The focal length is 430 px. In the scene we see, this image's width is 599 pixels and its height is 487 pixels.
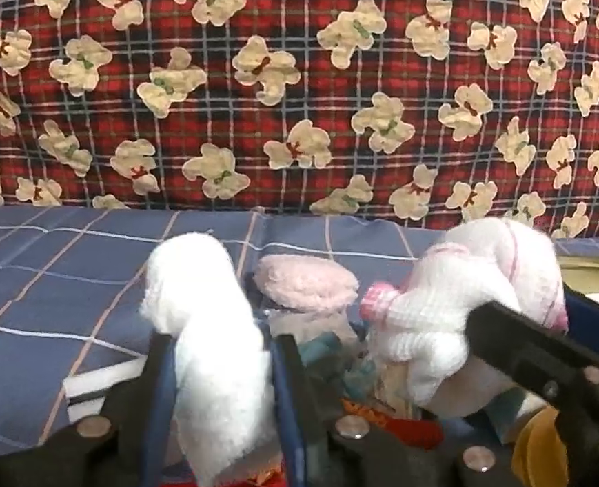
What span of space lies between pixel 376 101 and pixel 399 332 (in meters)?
0.374

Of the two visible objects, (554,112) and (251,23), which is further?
(554,112)

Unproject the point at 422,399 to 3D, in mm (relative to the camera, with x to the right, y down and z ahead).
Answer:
(43, 51, 131)

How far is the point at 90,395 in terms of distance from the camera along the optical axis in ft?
0.463

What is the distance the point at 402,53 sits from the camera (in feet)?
1.408

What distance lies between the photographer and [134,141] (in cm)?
44.5

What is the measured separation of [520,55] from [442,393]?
480 mm

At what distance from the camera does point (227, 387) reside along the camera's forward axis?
0.103 metres

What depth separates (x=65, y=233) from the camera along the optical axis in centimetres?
40.6

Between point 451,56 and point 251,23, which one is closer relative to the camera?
point 251,23

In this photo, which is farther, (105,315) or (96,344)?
(105,315)

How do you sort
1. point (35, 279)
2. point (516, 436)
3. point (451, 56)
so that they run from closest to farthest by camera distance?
1. point (516, 436)
2. point (35, 279)
3. point (451, 56)

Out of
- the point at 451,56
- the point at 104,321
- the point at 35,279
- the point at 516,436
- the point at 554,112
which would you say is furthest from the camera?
the point at 554,112

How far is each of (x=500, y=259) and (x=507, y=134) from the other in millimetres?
440

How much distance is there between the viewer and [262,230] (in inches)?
18.21

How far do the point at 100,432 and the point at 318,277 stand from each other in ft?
0.786

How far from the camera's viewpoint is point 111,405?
8.3cm

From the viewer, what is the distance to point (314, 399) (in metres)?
0.092

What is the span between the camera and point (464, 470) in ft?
0.222

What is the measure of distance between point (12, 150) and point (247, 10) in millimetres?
353

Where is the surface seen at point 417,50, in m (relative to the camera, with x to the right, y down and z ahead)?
(0.140, -0.214, 0.429)

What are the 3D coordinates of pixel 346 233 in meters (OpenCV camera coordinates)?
(0.053, -0.011, 0.477)

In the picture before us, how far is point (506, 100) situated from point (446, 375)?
0.461 m
